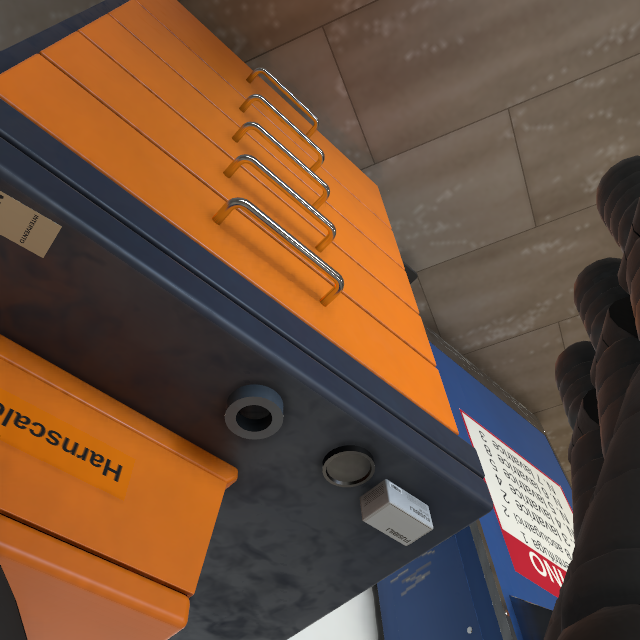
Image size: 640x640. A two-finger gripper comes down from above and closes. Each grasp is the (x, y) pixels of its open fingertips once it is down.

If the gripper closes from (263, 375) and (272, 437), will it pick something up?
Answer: Yes

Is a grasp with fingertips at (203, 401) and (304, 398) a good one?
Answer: Yes

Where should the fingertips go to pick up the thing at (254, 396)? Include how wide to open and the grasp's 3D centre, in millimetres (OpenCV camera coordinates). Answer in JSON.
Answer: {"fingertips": [[201, 399], [306, 416]], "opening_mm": 89, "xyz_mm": [-55, 74, 506]}

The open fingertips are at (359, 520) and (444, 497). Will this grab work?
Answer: Yes

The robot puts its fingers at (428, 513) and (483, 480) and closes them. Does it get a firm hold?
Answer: No

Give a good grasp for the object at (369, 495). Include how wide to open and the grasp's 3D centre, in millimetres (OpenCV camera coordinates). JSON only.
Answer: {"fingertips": [[369, 525], [425, 488]], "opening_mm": 73, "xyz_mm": [74, 181, 581]}

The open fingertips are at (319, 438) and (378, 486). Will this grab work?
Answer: No

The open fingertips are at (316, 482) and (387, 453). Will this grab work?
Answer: Yes

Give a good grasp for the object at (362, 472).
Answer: [[310, 467], [385, 459]]

